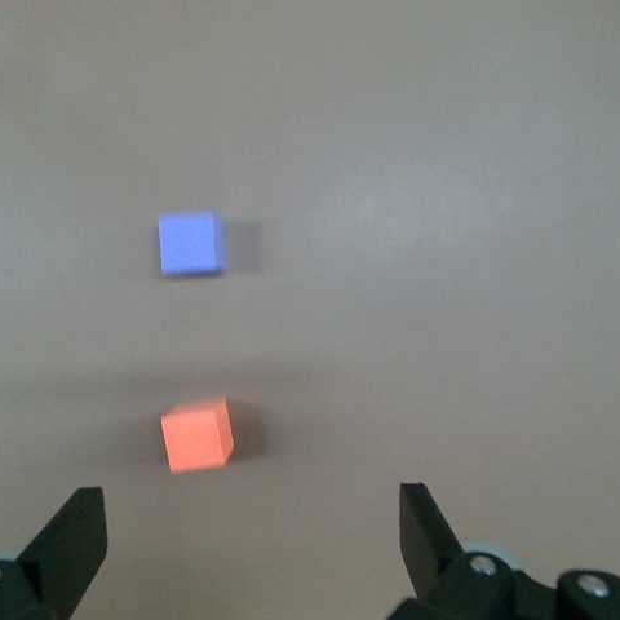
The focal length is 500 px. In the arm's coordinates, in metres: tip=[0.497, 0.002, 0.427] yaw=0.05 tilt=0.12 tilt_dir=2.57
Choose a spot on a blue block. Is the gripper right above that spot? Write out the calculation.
Blue block: at (193, 238)
Going straight down, the gripper lands at: (308, 345)
Error right in the picture ~ -0.119 m
Error up in the picture ~ 0.121 m
Picture right, in the arm's axes = (cos(yaw), sin(yaw)) = (cos(0.05), sin(0.05)) = (0.999, 0.050)
Picture up, in the arm's axes = (-sin(yaw), cos(yaw)) = (-0.050, 0.999)
Move = error right * picture right + error up * picture up = -0.119 * (0.999, 0.050) + 0.121 * (-0.050, 0.999) = (-0.125, 0.115) m
Goal = tip + move = (0.497, 0.002) + (-0.125, 0.115) = (0.372, 0.117) m
Distance to move = sqrt((-0.125)**2 + 0.115**2) = 0.170 m
Lined up (within 0.02 m)? 0.170 >= 0.02, so no
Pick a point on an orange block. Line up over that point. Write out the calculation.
Orange block: at (195, 426)
Going straight down, the gripper lands at: (308, 345)
Error right in the picture ~ -0.121 m
Error up in the picture ~ -0.083 m
Picture right, in the arm's axes = (cos(yaw), sin(yaw)) = (cos(0.05), sin(0.05)) = (0.999, 0.050)
Picture up, in the arm's axes = (-sin(yaw), cos(yaw)) = (-0.050, 0.999)
Move = error right * picture right + error up * picture up = -0.121 * (0.999, 0.050) + (-0.083) * (-0.050, 0.999) = (-0.117, -0.089) m
Goal = tip + move = (0.497, 0.002) + (-0.117, -0.089) = (0.380, -0.087) m
Distance to move = sqrt((-0.117)**2 + (-0.089)**2) = 0.147 m
Already lined up (within 0.02 m)? 0.147 >= 0.02, so no
